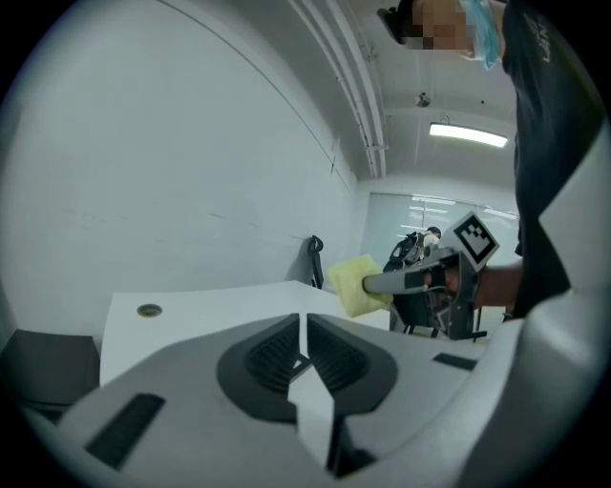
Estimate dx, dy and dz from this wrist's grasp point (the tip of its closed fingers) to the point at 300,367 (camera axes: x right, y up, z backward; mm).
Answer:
(-15, -179, -109)

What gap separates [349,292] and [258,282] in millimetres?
934

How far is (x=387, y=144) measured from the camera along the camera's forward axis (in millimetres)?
1971

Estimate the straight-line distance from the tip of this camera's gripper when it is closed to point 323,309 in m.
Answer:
0.499

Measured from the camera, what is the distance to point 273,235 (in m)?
1.063

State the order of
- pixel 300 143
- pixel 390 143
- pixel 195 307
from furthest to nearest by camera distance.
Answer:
pixel 390 143
pixel 300 143
pixel 195 307

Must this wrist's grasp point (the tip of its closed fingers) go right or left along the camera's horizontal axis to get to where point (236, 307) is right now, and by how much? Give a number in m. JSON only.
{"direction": "left", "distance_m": 0.229}

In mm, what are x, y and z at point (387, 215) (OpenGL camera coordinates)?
(1571, 526, -2477)

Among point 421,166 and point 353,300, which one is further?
point 421,166

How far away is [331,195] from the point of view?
71.12 inches

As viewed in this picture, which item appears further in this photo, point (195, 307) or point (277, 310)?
point (277, 310)

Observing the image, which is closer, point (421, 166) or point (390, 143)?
point (421, 166)

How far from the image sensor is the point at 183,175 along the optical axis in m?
0.507

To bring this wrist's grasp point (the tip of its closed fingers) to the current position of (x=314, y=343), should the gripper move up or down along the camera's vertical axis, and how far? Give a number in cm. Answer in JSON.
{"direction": "down", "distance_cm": 2.1}

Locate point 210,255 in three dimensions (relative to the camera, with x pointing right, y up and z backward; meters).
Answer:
(-0.499, -0.066, -0.685)

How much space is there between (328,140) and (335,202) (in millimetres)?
827

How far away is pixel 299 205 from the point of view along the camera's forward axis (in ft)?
4.175

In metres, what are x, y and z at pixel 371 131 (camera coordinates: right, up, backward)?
(0.972, 1.623, -1.638)

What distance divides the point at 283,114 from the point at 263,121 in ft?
0.803

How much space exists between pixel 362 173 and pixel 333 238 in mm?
1795

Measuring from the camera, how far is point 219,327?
29.6 cm

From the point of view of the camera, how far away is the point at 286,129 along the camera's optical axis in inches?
38.66

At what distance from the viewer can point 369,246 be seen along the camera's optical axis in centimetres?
256.6

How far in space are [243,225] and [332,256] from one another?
5.029ft

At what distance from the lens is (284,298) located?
0.591 meters

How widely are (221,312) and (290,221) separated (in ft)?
3.078

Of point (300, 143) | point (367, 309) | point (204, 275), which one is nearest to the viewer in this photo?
point (367, 309)
